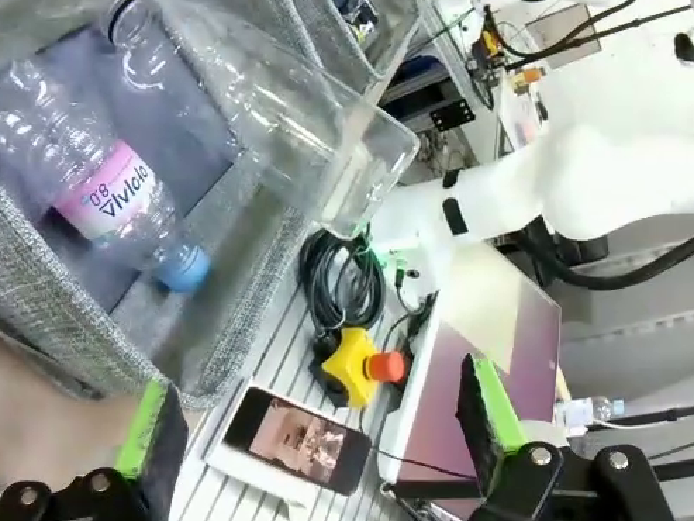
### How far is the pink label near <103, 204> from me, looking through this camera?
Roughly 261 millimeters.

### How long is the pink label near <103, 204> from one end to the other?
Roughly 52 millimeters.

